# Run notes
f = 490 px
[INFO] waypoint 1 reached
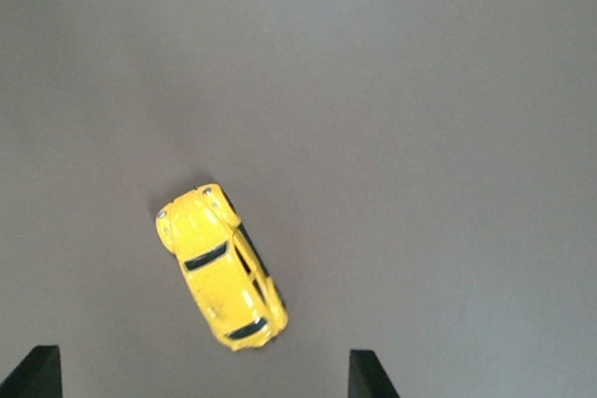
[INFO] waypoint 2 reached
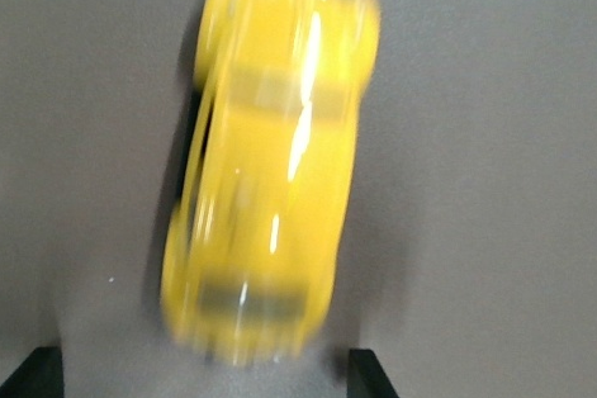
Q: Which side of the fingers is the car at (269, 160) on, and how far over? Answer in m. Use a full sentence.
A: The left-right offset of the car at (269, 160) with respect to the end effector is 0.017 m to the right.
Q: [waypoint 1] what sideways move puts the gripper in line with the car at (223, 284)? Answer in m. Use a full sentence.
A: The off-center distance of the car at (223, 284) from the gripper centerline is 0.002 m to the right.
